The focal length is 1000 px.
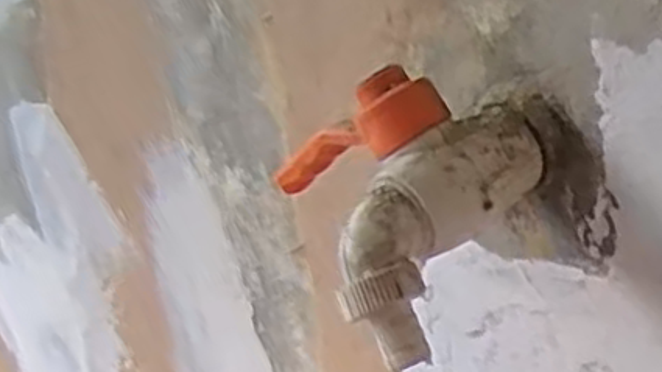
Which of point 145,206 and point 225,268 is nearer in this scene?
point 225,268

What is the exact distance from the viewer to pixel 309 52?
434 mm

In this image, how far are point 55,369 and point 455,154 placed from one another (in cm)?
67.1

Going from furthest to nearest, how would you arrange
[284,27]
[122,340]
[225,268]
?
[122,340] > [225,268] > [284,27]

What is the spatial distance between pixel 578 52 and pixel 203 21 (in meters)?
0.224

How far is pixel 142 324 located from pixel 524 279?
0.386 m

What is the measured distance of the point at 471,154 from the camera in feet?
0.978

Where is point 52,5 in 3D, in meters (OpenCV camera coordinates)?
(-0.159, -0.103, 0.620)

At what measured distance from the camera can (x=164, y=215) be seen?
596 millimetres

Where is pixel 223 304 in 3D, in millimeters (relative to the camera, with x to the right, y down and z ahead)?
(-60, 67, 571)

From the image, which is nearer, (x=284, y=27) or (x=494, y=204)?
(x=494, y=204)

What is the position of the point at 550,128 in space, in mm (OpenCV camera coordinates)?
(70, -19, 313)

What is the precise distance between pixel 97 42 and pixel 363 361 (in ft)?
0.827

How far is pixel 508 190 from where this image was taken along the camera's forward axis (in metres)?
0.309

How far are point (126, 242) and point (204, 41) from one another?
0.670 ft

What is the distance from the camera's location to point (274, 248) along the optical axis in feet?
1.633

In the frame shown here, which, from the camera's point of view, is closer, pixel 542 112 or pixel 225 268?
pixel 542 112

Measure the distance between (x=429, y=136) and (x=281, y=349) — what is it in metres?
0.255

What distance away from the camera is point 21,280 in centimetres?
88.4

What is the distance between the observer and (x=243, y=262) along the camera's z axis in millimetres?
530

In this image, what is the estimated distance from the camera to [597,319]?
13.17 inches

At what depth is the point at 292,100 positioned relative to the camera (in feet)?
1.474

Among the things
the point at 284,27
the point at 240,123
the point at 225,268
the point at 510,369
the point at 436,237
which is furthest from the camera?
the point at 225,268
